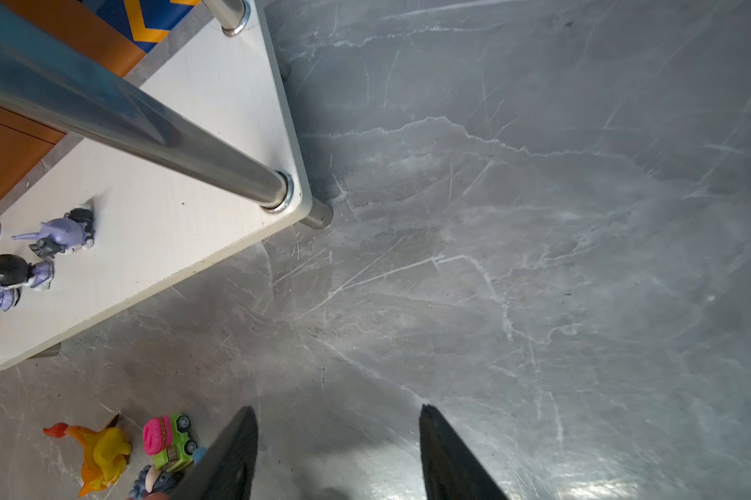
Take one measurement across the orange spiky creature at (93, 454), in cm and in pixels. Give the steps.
Real size ≈ 7.0 cm
Opposite edges: (82, 426), (106, 488)
Size in pixels = √((106 - 82)² + (488 - 426)²) = 66 px
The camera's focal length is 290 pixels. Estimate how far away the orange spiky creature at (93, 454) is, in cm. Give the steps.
Depth = focal length × real size / size in pixels = 290 × 7.0 / 66 = 30.8 cm
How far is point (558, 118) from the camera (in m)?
0.199
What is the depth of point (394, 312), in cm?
23.0
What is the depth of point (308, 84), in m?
0.293
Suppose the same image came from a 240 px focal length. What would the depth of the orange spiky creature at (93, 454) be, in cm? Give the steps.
Depth = focal length × real size / size in pixels = 240 × 7.0 / 66 = 25.5 cm
